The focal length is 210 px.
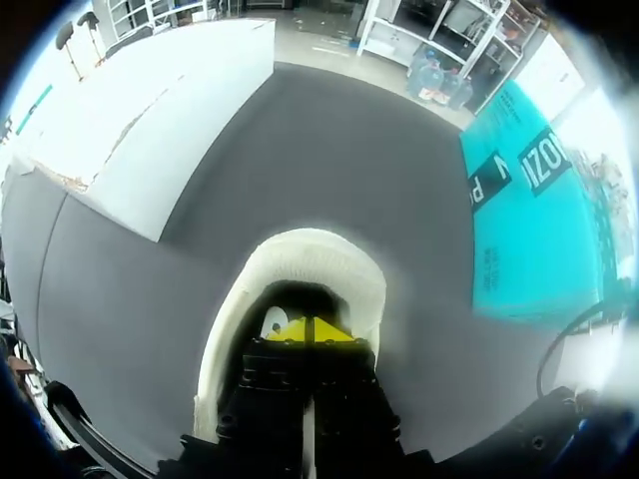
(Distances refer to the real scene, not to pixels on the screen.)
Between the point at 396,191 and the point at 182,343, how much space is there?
25.2 cm

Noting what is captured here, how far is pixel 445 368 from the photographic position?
15.8 centimetres

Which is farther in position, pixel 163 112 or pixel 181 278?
pixel 181 278

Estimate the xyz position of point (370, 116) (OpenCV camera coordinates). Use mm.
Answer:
(77, -168, 237)

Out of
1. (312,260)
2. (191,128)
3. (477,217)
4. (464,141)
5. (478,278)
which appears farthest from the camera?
(464,141)

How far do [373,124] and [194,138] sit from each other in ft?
0.692

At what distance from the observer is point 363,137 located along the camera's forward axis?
0.222 m

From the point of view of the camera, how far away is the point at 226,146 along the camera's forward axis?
195mm

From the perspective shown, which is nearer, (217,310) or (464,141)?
(217,310)

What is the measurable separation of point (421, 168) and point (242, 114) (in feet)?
0.750

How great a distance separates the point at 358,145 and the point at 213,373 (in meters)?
0.243

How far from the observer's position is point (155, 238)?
0.504 ft

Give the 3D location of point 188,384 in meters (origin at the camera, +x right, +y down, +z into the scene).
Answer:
(-0.108, 0.124, 0.128)

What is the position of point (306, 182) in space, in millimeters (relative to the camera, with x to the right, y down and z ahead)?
(-7, -57, 193)

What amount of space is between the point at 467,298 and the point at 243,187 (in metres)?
0.263

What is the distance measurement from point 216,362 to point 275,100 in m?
0.281

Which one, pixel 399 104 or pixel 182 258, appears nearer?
pixel 182 258

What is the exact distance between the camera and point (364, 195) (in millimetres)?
198

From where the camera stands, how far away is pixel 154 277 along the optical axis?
150mm

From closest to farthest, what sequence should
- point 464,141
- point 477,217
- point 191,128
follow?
point 191,128, point 477,217, point 464,141

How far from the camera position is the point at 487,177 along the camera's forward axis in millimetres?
187

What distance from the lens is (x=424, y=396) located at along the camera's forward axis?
14.7 centimetres

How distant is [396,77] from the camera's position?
1.584 meters
